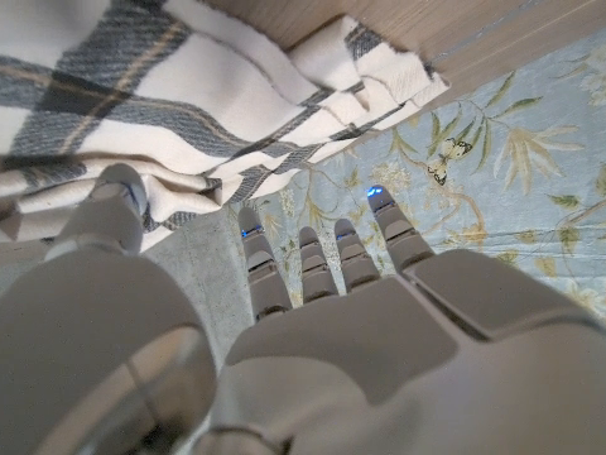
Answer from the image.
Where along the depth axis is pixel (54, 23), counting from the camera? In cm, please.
Close to 11.2 centimeters.
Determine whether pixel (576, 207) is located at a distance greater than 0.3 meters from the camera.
Yes.
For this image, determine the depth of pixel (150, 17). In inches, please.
I'd estimate 4.9 inches.
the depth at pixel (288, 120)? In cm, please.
24.9 centimeters.
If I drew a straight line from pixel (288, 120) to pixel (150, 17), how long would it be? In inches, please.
Just about 5.4 inches.
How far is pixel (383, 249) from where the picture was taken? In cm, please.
The depth is 69.4 centimeters.
